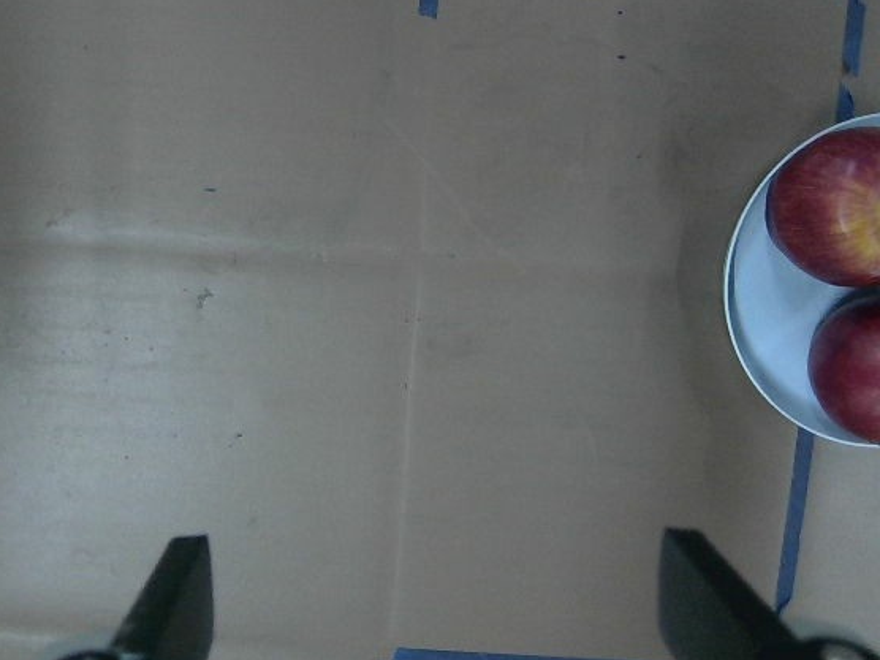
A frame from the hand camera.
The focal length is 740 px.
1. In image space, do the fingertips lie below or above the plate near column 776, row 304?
below
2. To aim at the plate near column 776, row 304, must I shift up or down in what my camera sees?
up
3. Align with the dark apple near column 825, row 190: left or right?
right
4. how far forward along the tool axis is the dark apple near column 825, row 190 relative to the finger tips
0.19 metres
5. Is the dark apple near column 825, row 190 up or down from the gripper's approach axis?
up
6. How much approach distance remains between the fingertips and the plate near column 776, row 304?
0.25 metres
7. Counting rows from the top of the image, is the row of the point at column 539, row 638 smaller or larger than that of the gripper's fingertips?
larger
